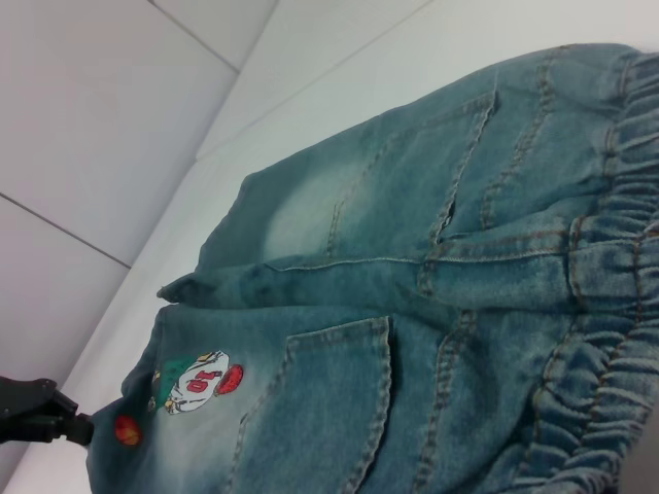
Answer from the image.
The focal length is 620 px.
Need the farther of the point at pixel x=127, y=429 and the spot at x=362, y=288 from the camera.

The point at pixel x=127, y=429.

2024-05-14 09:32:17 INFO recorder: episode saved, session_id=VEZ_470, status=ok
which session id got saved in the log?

VEZ_470

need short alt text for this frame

Kids' style jeans laid on a white surface

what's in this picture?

A pair of blue shorts or pants with an elastic waistband and colorful patches lies on a white surface, with a black gripper tip at the left edge.

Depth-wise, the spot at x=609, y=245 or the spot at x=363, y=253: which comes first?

The spot at x=609, y=245.

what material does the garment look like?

It looks like denim.

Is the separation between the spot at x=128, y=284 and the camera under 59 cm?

No.

